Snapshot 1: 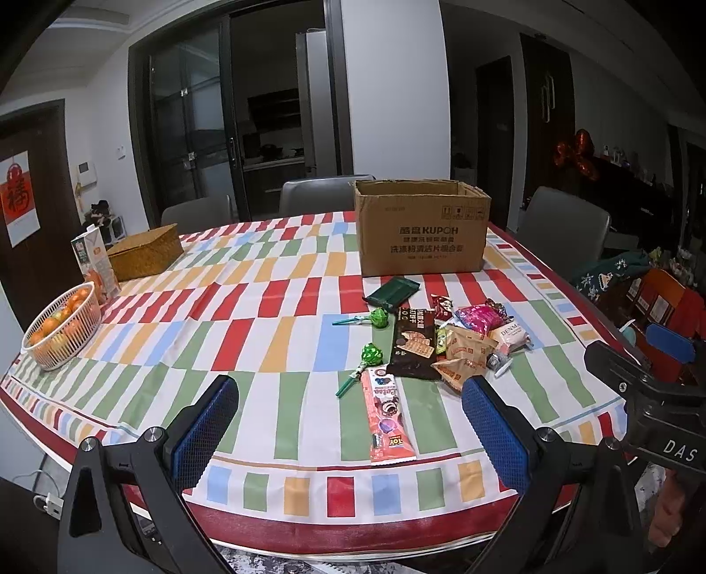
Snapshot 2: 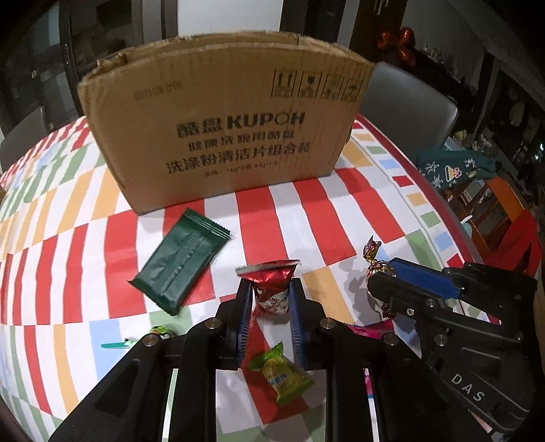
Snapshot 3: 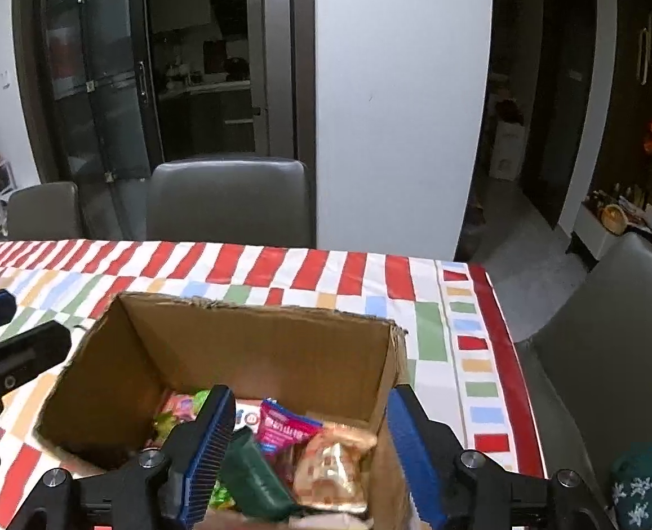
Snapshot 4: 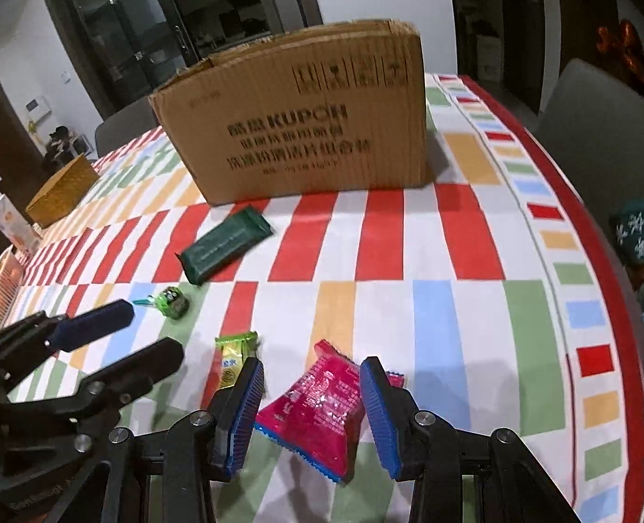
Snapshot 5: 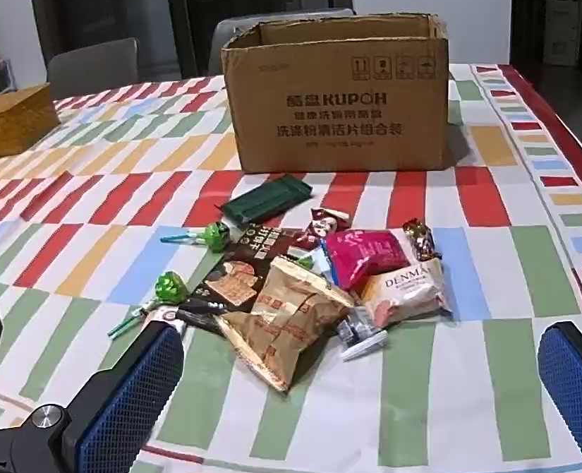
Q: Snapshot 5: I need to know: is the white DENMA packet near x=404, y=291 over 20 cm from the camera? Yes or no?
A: Yes
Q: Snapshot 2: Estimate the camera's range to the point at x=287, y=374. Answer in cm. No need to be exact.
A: 12 cm
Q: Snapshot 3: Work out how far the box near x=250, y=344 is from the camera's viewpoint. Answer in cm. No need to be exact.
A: 26 cm
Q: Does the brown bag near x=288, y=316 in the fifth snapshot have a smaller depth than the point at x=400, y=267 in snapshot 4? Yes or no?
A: No
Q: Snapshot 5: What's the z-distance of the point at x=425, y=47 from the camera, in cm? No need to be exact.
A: 36 cm
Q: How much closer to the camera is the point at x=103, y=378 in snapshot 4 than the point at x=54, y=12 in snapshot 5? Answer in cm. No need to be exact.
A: 169 cm
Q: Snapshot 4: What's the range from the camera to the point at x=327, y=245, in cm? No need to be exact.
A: 23 cm
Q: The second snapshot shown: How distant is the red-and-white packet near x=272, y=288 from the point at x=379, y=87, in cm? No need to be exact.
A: 78 cm
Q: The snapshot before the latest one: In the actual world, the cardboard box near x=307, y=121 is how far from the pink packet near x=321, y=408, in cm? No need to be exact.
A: 20 cm
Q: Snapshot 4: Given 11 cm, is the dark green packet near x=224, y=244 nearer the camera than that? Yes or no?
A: No
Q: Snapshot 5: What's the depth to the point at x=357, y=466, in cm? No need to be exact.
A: 21 cm
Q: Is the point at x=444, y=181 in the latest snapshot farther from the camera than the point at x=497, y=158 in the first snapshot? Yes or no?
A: No
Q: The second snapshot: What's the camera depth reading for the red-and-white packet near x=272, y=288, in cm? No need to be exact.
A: 11 cm
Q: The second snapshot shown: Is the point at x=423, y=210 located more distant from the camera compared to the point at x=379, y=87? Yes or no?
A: No
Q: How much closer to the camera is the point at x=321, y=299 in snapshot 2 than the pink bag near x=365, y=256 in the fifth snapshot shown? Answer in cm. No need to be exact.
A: 14 cm
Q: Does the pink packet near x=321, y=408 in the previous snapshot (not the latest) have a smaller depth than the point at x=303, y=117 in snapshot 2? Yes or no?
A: Yes
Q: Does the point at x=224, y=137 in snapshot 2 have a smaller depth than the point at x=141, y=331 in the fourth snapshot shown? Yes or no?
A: Yes
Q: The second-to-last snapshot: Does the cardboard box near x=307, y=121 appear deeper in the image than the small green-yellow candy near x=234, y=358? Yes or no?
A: Yes
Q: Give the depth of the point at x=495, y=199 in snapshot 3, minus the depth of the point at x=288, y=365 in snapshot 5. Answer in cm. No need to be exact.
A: 239 cm
